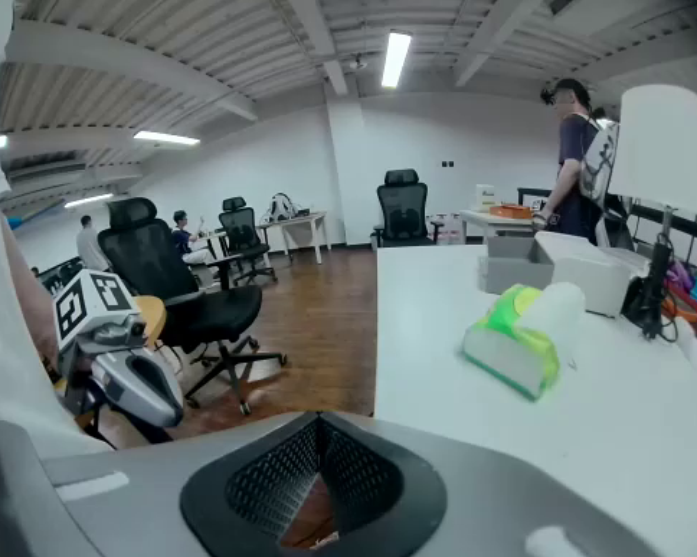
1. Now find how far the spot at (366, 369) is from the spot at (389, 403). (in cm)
115.5 cm.
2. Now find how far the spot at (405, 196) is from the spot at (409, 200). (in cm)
6.4 cm.
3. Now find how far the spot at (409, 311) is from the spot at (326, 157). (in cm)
409.3 cm.
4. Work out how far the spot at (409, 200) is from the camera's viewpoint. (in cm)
228.4 cm.
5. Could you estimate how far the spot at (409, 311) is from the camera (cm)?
34.4 cm.
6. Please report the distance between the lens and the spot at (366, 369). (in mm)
1253 mm.
